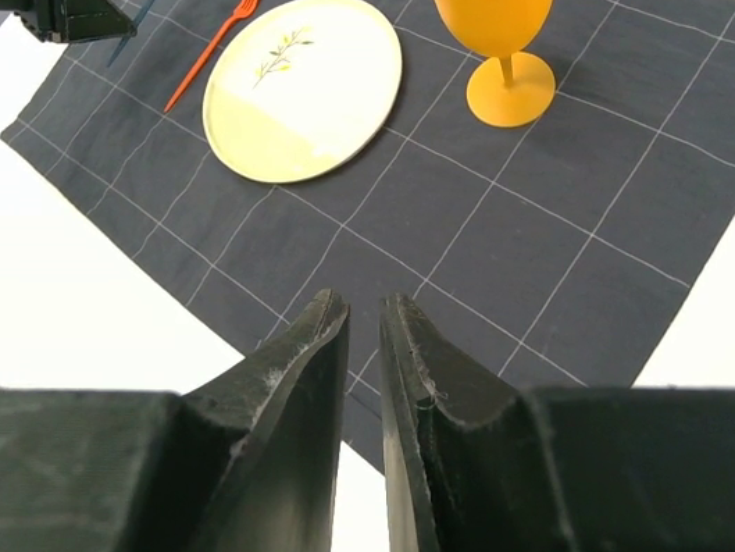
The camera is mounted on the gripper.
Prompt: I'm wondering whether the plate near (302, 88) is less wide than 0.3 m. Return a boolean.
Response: true

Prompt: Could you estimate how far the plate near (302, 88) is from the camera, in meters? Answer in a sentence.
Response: In camera coordinates, the plate near (302, 88) has a depth of 0.53 m.

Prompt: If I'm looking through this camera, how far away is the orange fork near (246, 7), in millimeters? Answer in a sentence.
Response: Seen from the camera, the orange fork near (246, 7) lies at a depth of 600 mm.

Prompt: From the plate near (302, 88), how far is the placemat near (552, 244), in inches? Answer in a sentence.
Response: Between the plate near (302, 88) and the placemat near (552, 244), the distance is 11 in.

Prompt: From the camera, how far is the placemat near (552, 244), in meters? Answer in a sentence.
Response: The distance between the lens and the placemat near (552, 244) is 0.42 m.

